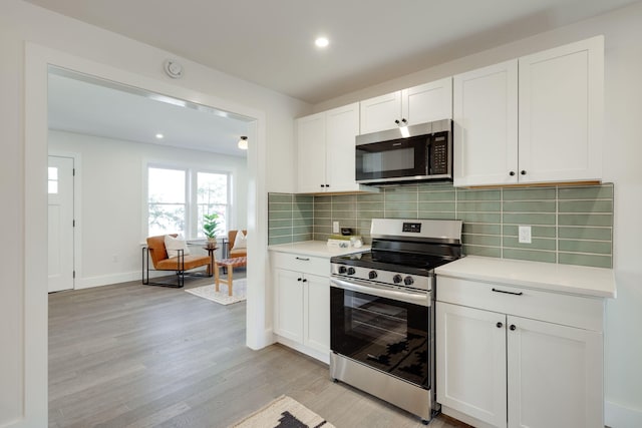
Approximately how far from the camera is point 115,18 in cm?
188

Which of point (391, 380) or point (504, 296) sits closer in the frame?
point (504, 296)

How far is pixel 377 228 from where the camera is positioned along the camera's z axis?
2.83 metres

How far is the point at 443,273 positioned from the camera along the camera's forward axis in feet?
6.18

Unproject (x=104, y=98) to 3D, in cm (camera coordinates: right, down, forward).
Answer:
(-238, -127, 346)

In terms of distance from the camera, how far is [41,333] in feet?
5.78

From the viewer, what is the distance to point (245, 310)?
13.2 feet

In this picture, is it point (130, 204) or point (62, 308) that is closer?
point (62, 308)

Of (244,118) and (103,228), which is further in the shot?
(103,228)

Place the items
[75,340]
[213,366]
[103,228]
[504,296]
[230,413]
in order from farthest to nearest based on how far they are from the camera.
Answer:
[103,228] → [75,340] → [213,366] → [230,413] → [504,296]

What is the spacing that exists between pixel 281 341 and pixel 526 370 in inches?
79.7

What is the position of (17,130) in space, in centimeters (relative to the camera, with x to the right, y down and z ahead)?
(-164, -45, 169)

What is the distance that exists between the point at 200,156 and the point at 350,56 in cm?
488

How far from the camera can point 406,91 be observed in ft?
7.79

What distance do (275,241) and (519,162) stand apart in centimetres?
210

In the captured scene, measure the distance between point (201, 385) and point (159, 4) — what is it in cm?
250

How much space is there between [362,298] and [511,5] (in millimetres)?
1972

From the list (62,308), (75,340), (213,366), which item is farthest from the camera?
(62,308)

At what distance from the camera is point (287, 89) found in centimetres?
301

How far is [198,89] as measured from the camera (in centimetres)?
247

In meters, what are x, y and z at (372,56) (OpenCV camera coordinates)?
(0.39, -1.18, 2.35)

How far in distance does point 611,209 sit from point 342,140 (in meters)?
1.90

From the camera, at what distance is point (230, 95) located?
2691 millimetres
